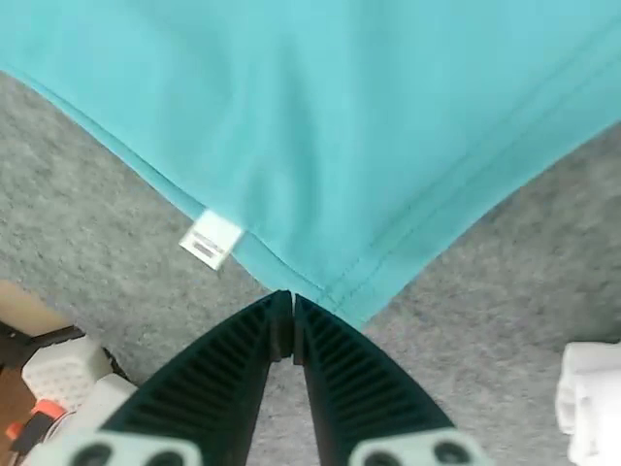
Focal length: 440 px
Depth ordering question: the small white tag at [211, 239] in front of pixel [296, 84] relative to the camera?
no
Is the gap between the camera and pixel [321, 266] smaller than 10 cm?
no
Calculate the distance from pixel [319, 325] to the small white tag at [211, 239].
63 mm
